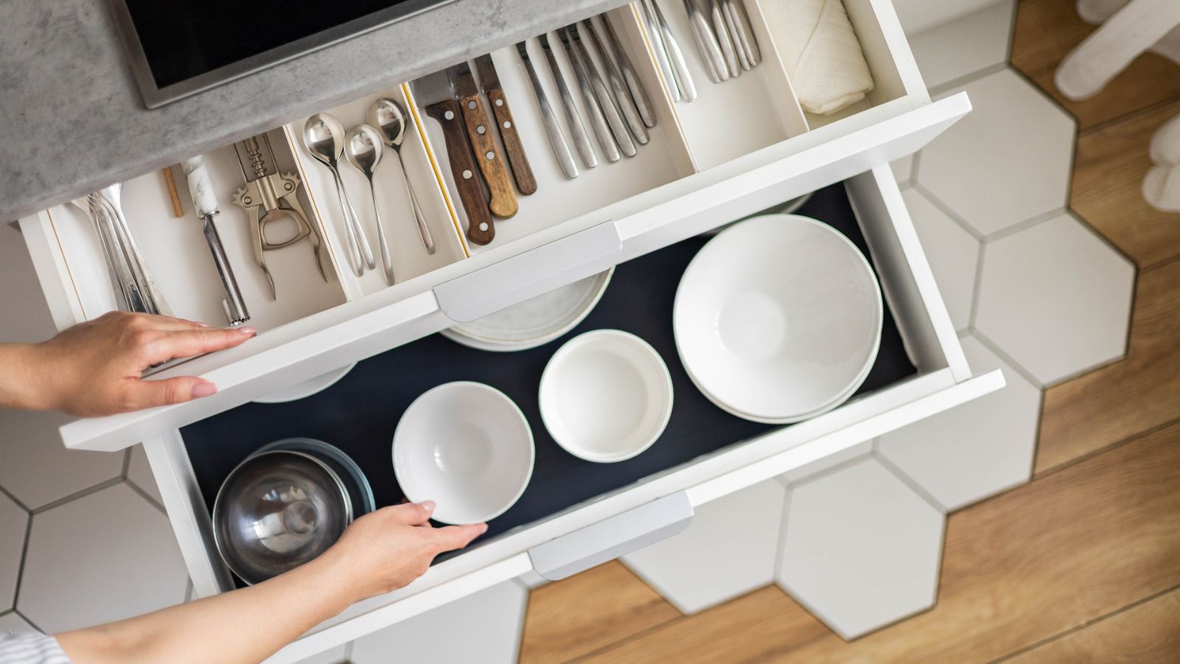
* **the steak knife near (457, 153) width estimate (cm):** 2
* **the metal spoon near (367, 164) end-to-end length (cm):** 14
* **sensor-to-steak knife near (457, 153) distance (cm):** 81
